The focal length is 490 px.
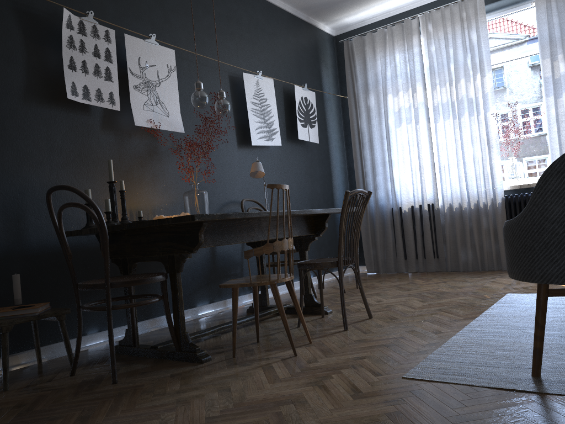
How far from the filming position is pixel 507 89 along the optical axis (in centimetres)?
516

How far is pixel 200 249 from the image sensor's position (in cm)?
391

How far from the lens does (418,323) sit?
284 centimetres

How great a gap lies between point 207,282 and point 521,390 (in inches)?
106

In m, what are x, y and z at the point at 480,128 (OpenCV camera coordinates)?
(1.99, -0.92, 4.91)

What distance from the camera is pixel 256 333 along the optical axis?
2.75 meters

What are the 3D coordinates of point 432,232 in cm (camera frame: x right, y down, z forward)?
(163, 13, 532)

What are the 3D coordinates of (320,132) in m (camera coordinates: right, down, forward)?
(0.43, -1.00, 5.61)

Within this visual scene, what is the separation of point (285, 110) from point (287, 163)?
1.85ft

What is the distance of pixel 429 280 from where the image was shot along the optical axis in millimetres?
4689

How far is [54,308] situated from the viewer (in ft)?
8.62

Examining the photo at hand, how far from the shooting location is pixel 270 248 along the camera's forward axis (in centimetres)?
239

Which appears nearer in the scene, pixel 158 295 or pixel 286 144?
pixel 158 295

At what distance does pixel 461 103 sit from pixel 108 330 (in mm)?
4201

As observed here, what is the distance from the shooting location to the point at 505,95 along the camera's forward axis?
5173mm

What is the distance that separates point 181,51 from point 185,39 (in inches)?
5.1

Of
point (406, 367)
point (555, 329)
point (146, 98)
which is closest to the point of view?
point (406, 367)

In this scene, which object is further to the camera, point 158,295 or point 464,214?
point 464,214

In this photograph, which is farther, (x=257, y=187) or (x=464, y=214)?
(x=464, y=214)

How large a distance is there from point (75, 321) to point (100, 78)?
1.55 metres

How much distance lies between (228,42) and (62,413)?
348cm

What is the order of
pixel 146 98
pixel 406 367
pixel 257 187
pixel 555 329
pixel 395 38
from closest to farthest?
pixel 406 367, pixel 555 329, pixel 146 98, pixel 257 187, pixel 395 38

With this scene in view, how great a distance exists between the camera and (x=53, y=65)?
119 inches
